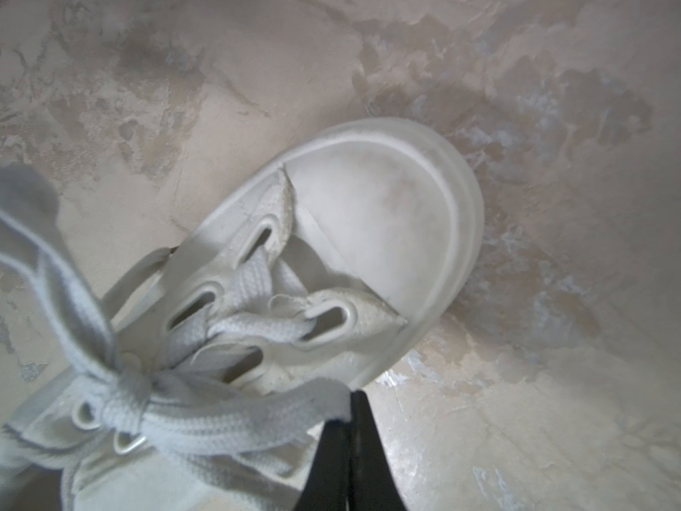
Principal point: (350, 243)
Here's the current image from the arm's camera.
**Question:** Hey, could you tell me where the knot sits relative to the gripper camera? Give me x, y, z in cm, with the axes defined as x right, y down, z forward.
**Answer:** (-6.4, 4.1, 8.4)

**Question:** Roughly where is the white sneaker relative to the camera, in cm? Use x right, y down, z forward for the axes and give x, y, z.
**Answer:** (-1.2, 1.1, 10.5)

